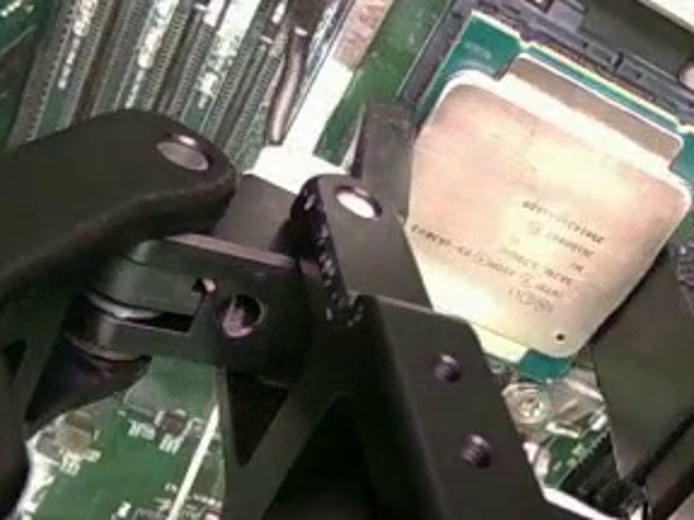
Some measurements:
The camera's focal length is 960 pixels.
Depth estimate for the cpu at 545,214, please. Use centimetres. It's roughly 14.3 centimetres from the lens.
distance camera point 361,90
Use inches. Looks like 5.8 inches.
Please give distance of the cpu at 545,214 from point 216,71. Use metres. About 0.054 metres.
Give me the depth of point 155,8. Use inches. The depth is 5.7 inches.
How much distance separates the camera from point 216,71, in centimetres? That's 14.9 centimetres.
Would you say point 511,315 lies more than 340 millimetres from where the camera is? no
